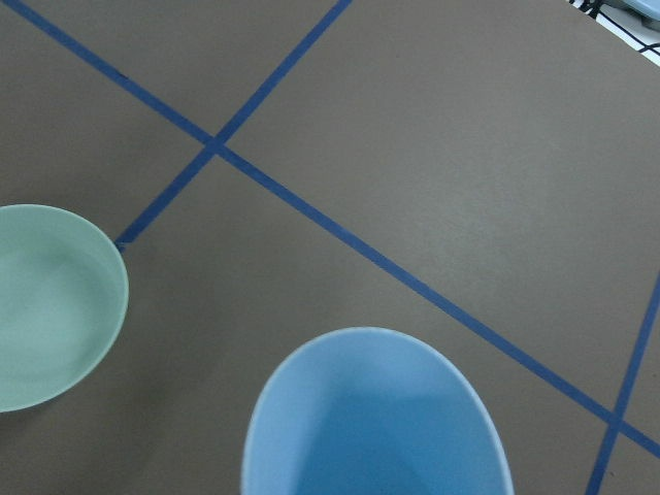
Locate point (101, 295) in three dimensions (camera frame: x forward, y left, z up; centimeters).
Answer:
(31.6, 15.2, -3.3)

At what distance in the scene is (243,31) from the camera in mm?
422

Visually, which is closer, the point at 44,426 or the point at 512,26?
the point at 44,426

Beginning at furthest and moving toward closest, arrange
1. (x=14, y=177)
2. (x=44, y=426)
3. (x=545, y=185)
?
(x=545, y=185), (x=14, y=177), (x=44, y=426)

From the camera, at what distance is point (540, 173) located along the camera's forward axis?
445 mm

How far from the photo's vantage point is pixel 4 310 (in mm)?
302

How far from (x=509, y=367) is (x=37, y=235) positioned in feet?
1.152

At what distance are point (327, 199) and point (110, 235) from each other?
16.4 centimetres

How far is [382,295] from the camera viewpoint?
36.9 centimetres

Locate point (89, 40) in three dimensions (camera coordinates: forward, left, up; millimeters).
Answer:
(385, 196, 167)

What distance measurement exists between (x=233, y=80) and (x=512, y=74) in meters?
0.278

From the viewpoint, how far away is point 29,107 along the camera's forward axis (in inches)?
14.01

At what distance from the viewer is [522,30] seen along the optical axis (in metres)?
0.504

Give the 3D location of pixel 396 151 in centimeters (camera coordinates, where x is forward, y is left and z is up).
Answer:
(41.8, -5.8, 8.3)

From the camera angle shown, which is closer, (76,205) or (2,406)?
(2,406)

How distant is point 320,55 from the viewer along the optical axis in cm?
43.3

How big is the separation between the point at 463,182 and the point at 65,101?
1.086 feet

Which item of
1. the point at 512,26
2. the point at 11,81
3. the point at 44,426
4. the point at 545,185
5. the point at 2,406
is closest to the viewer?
the point at 2,406

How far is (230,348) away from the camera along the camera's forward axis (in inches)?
13.03

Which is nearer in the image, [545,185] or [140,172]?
[140,172]

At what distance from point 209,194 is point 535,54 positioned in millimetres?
371

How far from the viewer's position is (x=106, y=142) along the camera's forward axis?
36.0 centimetres

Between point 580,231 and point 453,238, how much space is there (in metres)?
0.129
